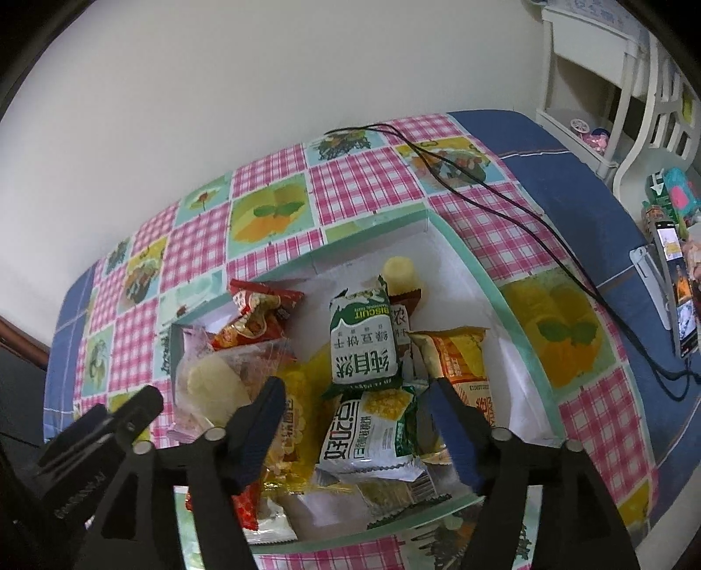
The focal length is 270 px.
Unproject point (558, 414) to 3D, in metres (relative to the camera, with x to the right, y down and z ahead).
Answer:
(0.141, 0.073, 0.137)

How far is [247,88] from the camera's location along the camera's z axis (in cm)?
28.2

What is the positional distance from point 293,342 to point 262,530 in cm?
16.9

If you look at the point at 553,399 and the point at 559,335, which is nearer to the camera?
the point at 553,399

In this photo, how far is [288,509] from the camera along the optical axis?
0.552 feet

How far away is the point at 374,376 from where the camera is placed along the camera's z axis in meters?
0.154

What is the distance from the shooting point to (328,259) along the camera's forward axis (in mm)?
249

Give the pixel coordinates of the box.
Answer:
[504, 298]

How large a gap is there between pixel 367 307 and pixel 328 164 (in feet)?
0.858

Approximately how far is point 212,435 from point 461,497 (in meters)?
0.162

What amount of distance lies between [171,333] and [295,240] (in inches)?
6.67

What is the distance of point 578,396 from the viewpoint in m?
0.161

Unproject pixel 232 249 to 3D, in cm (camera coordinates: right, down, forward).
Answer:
(-15.1, -7.3, 30.2)

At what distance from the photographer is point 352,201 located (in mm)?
295

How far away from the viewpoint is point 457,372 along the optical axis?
15.4cm

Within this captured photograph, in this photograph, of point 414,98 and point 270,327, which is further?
point 414,98

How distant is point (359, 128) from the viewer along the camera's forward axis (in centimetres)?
36.6

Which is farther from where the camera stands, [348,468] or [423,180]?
[423,180]
